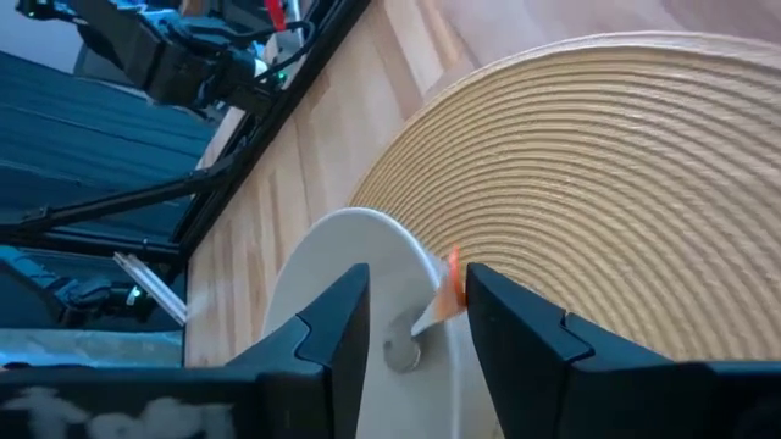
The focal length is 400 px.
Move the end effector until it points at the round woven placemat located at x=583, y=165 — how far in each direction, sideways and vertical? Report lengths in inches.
3.2 inches right and 0.5 inches up
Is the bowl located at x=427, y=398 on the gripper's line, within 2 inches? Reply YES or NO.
NO
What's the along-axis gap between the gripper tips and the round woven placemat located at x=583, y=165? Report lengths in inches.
3.5 inches
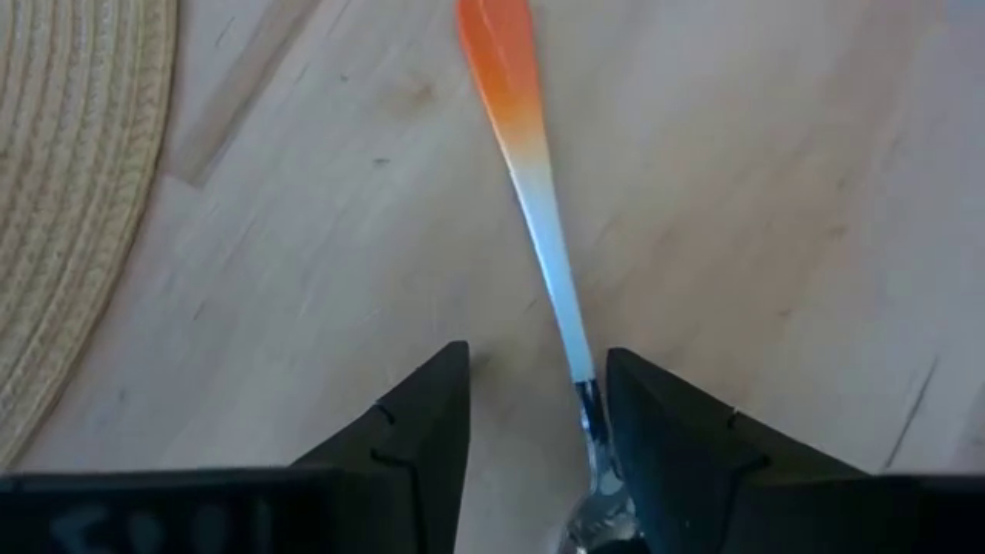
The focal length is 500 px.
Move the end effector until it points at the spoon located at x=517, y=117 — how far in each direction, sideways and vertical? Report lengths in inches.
0.2 inches left and 2.0 inches up
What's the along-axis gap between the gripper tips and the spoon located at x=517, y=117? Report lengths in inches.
0.9 inches
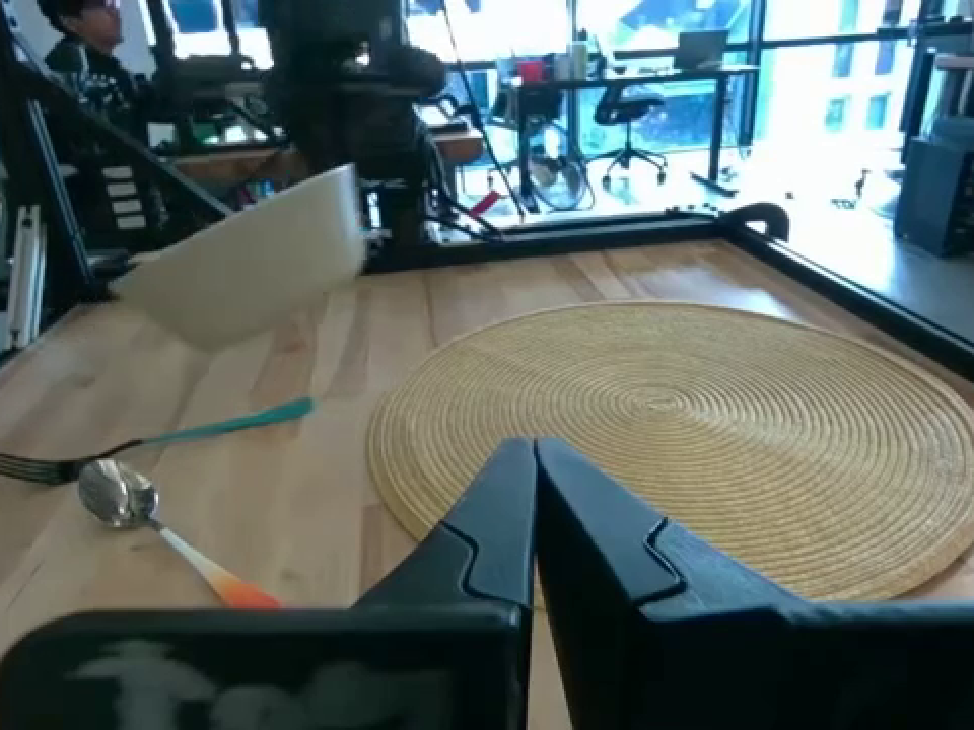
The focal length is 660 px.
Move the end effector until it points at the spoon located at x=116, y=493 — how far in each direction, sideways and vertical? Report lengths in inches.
8.5 inches left and 5.5 inches down
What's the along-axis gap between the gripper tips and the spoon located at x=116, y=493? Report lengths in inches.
8.6 inches
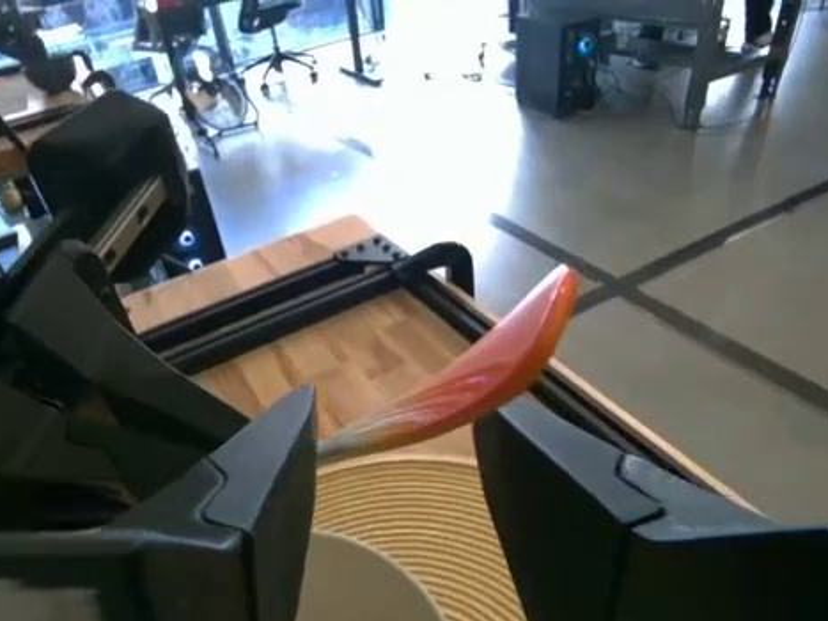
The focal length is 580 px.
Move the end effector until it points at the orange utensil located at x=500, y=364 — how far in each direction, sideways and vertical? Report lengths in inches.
0.6 inches right and 0.5 inches up
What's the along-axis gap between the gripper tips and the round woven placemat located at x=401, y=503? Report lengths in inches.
8.8 inches
